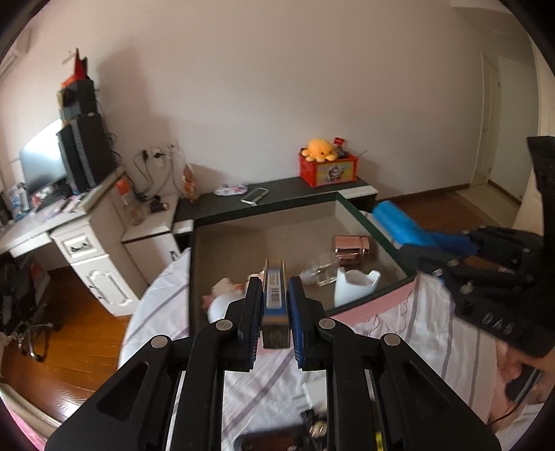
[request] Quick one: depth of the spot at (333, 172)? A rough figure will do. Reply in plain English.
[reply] In this image, the depth of the spot at (333, 172) is roughly 47 inches.
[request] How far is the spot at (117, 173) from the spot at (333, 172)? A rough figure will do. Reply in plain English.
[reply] From the spot at (117, 173) to the spot at (333, 172) it is 50 inches.
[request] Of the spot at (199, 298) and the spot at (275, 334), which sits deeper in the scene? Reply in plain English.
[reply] Of the spot at (199, 298) and the spot at (275, 334), the one sitting further away is the spot at (199, 298).
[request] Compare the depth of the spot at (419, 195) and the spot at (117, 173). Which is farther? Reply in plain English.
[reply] For the spot at (419, 195) versus the spot at (117, 173), the deeper object is the spot at (419, 195).
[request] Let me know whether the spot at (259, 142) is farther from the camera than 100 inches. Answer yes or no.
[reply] no
